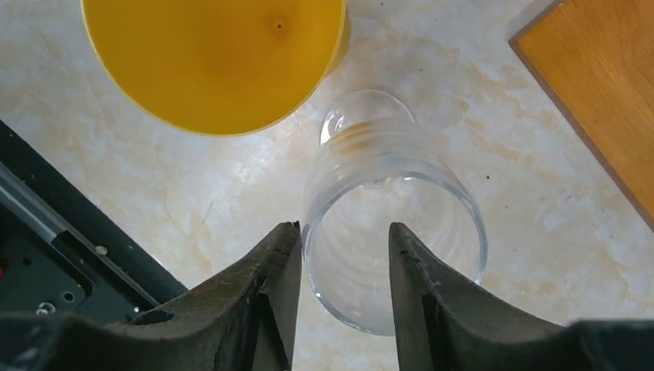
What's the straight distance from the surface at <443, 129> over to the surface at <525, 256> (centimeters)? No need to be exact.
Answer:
12 cm.
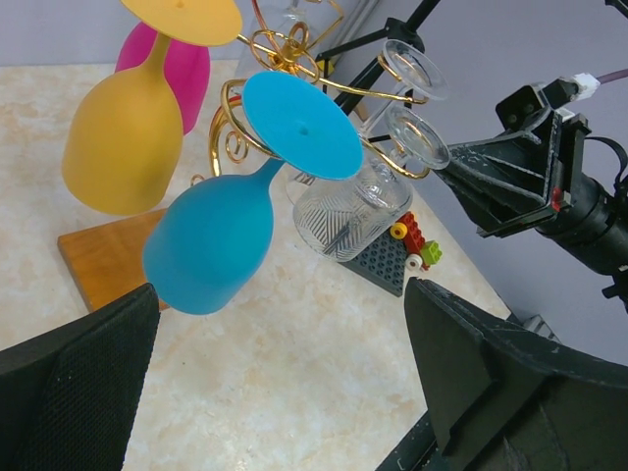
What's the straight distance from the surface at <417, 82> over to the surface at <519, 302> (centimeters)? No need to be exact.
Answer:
70 cm.
